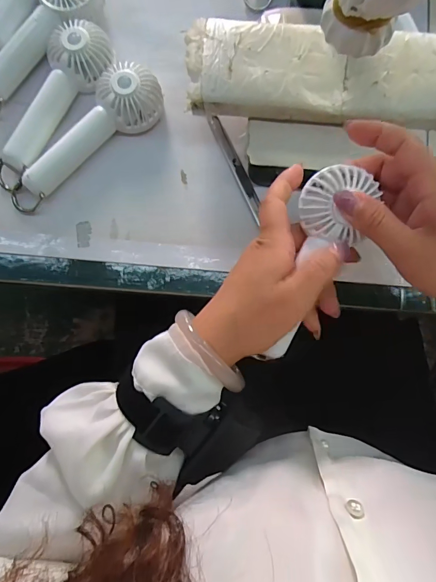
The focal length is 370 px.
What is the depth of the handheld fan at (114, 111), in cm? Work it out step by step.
Opposite edges: (153, 74), (18, 211)
Real size ≈ 16.9 cm
Size in the image = √((153 - 18)² + (211 - 74)²) = 192 px
Distance = focal length × real size / size in the image = 370 × 16.9 / 192 = 32.6 cm
